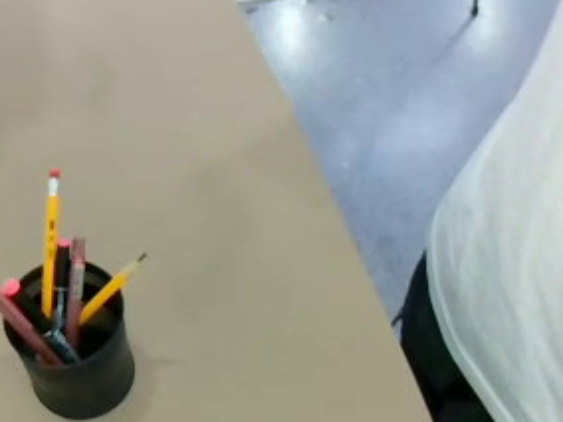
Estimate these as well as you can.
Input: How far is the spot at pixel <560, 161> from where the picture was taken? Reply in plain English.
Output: From the lens, the spot at pixel <560, 161> is about 53.7 cm away.
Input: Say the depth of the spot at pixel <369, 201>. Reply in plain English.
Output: From the lens, the spot at pixel <369, 201> is about 189.4 cm away.
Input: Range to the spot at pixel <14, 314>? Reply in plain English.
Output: The depth at the spot at pixel <14, 314> is 43.6 cm.
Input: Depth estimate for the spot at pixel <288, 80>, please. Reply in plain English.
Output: In this image, the depth of the spot at pixel <288, 80> is roughly 215.0 cm.
